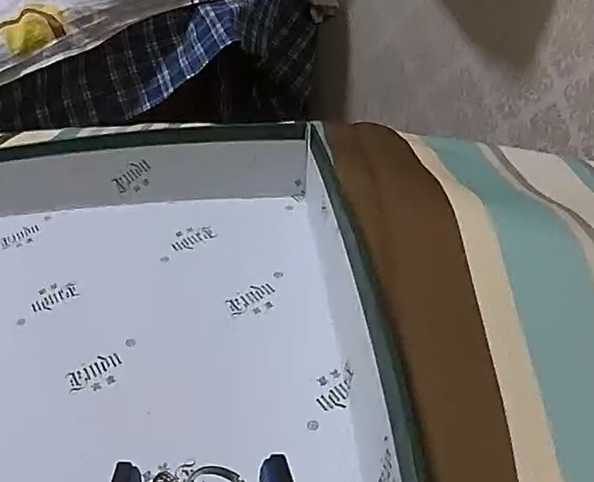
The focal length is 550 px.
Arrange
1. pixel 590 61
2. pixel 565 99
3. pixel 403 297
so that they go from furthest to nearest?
pixel 565 99
pixel 590 61
pixel 403 297

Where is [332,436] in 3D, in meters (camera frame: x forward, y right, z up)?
(0.148, 0.011, -0.054)

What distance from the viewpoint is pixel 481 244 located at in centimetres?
21.5

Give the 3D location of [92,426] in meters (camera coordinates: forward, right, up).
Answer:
(0.144, -0.059, -0.053)

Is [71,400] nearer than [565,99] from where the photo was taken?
Yes

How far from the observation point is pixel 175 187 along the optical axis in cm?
23.3

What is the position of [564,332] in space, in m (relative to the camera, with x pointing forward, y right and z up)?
(0.185, 0.100, -0.029)

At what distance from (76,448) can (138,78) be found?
64.4cm

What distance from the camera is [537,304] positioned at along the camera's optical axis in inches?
7.61

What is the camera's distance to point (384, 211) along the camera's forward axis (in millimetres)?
232

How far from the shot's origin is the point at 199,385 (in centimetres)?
15.9

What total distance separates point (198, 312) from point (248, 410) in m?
0.04

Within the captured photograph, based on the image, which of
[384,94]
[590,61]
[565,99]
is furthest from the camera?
[384,94]

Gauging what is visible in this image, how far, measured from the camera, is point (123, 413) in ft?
0.49

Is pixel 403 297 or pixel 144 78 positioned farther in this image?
pixel 144 78

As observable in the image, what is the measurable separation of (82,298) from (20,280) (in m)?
0.03

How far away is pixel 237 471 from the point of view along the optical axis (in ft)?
0.45

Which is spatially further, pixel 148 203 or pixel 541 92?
pixel 541 92

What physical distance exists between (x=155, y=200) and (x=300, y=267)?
75 millimetres

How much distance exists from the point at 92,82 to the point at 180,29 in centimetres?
14.0

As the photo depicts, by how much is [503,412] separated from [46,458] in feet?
0.45

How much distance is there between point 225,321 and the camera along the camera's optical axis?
0.18m

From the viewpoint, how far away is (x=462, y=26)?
0.71m
